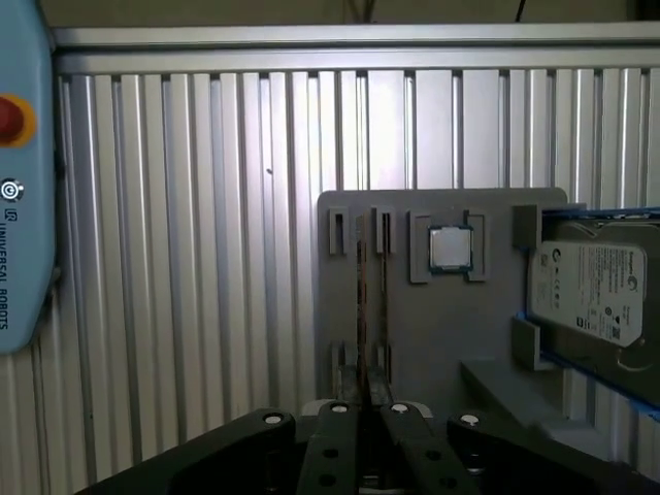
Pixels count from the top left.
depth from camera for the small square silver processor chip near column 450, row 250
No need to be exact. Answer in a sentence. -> The z-distance from the camera to the small square silver processor chip near column 450, row 250 is 32 centimeters.
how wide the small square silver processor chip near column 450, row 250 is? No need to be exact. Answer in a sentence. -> The real-world width of the small square silver processor chip near column 450, row 250 is close to 3 centimeters.
